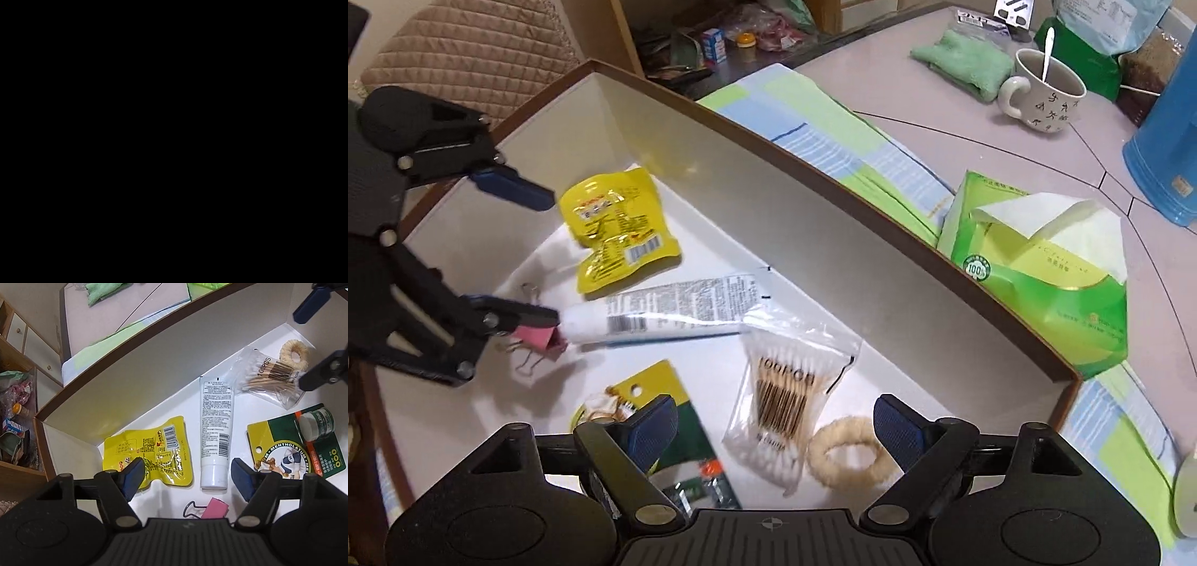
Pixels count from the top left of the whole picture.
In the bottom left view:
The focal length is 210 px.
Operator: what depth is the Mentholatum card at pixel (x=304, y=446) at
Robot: 0.204 meters
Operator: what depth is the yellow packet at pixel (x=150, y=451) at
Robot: 0.236 meters
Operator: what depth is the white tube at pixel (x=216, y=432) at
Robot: 0.218 meters
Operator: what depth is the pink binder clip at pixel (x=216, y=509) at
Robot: 0.196 meters
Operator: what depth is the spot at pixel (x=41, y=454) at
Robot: 0.152 meters
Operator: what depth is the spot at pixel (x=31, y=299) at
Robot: 0.805 meters
